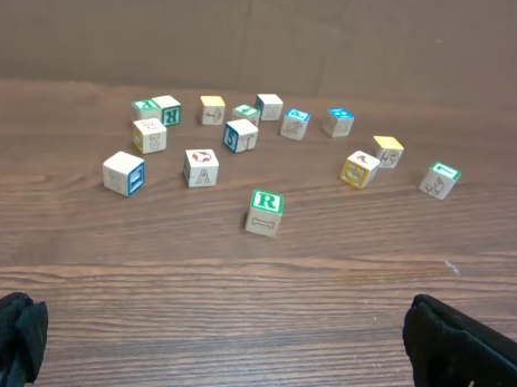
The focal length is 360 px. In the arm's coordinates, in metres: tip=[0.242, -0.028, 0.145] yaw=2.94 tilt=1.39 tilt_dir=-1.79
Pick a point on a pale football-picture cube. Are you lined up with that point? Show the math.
Pale football-picture cube: at (123, 168)
Spot straight below the gripper: below the image
Gap right in the image ≈ -0.072 m
Gap up in the image ≈ 0.237 m
Image right, in the arm's axes = (cos(yaw), sin(yaw)) = (cos(2.94), sin(2.94)) = (-0.980, 0.200)
Image up, in the arm's axes = (-sin(yaw), cos(yaw)) = (-0.200, -0.980)
Move = gap right * image right + gap up * image up = -0.072 * (-0.980, 0.200) + 0.237 * (-0.200, -0.980) = (0.023, -0.247) m
Goal = tip + move = (0.242, -0.028) + (0.023, -0.247) = (0.265, -0.275) m
Length of the move = sqrt(0.023^2 + (-0.247)^2) = 0.248 m
Lined up (within 0.02 m)? 0.248 >= 0.02, so no
